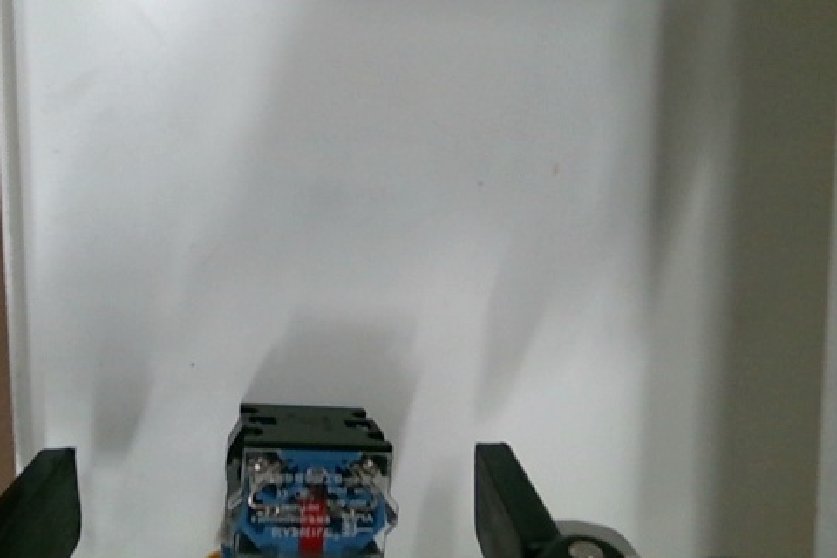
[INFO] the green button at x=309, y=511 z distance from camera: 0.144 m
[INFO] in-hand camera vertical offset from the gripper's centerline to the green button at x=309, y=511: Down by 0.002 m
[INFO] sideways move to the green button at x=309, y=511: Right by 0.008 m
